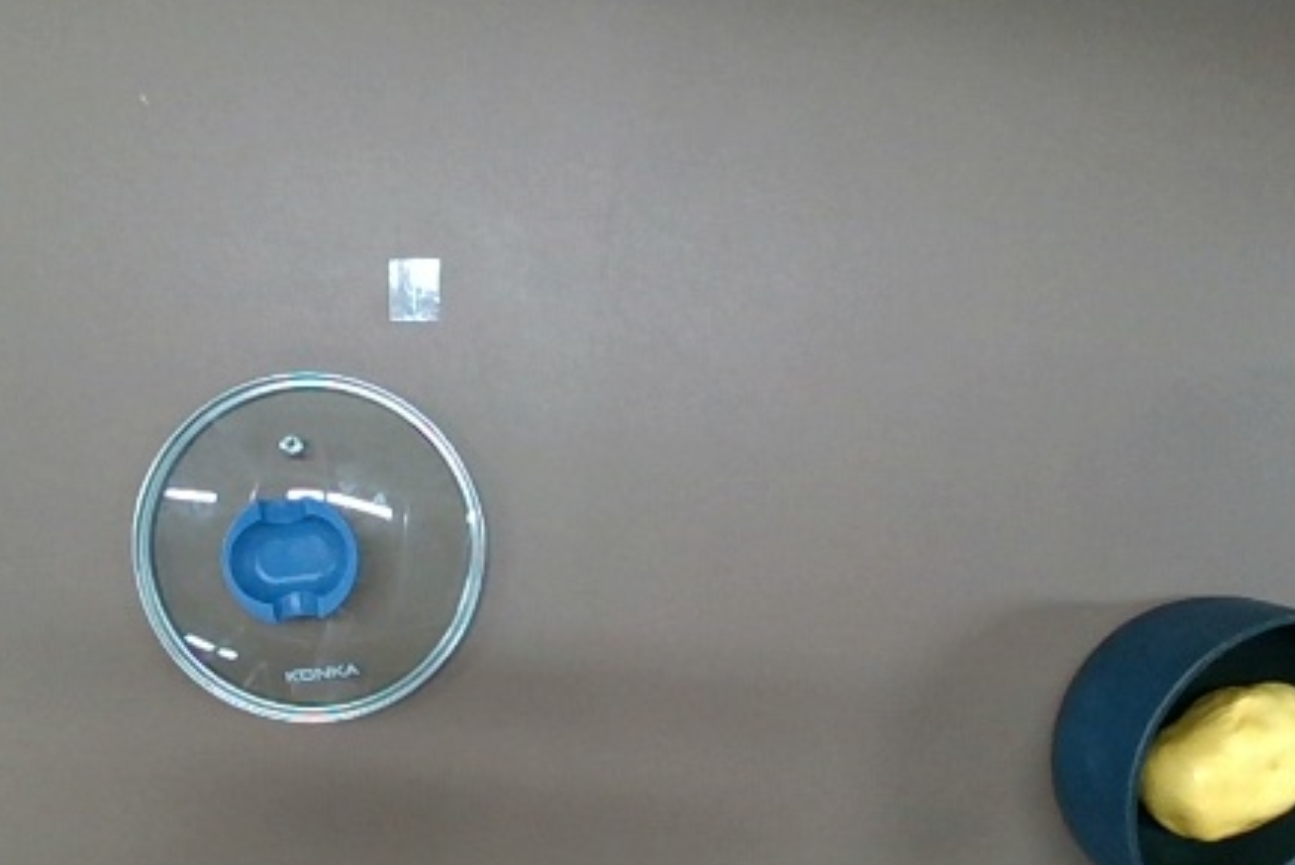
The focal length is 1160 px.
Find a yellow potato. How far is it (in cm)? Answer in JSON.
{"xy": [1243, 756], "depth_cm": 51.4}
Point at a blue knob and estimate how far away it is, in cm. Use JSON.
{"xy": [292, 557], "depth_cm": 51.9}
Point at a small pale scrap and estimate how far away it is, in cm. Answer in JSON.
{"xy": [411, 274], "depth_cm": 55.7}
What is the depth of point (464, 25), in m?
0.549
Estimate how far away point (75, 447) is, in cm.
56.4
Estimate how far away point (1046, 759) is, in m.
0.568
